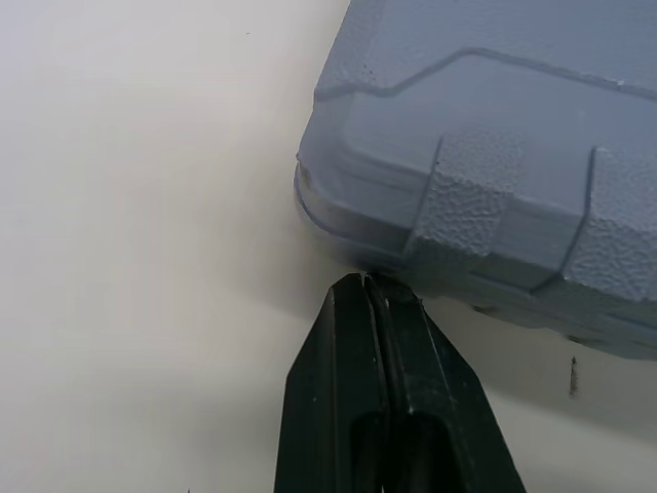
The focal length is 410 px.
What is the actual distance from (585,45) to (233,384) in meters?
0.104

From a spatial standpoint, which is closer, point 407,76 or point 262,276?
point 407,76

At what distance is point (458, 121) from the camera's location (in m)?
0.064

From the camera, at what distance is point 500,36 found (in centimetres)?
7.0

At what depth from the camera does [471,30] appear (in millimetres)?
70

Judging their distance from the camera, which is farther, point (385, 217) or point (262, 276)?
point (262, 276)

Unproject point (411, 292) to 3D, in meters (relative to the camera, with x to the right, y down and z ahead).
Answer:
(0.016, 0.008, 0.079)

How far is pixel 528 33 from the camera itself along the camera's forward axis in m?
0.071

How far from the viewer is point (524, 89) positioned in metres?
0.067

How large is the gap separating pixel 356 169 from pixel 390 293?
0.086ft

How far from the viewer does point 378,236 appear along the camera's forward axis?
69 millimetres

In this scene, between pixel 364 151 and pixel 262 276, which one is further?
pixel 262 276

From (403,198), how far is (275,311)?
2.13 inches

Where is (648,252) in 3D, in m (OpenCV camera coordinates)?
(0.049, 0.000, 0.060)

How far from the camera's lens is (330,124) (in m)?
0.067

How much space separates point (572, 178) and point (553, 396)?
0.067 m

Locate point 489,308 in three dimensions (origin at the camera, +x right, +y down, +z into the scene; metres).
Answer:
(0.033, 0.012, 0.083)

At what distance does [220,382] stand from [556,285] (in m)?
0.078

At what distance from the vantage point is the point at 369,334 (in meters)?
0.069

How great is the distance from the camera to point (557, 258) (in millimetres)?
62
